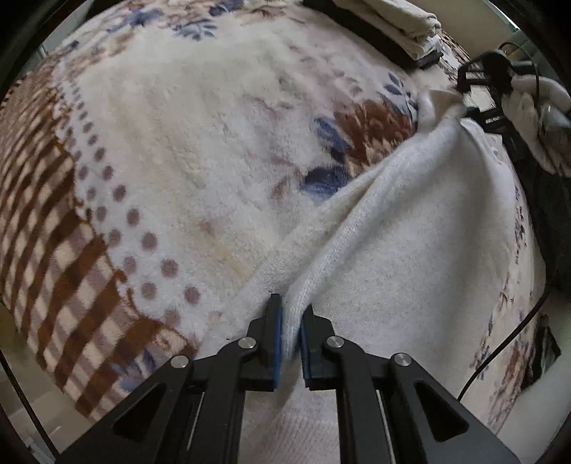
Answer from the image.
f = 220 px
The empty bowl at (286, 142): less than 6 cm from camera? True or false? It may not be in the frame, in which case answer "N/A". N/A
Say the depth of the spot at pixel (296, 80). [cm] 17.8 cm
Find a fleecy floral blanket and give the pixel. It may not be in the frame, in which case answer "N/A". (185, 142)
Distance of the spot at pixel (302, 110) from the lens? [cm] 17.4 cm
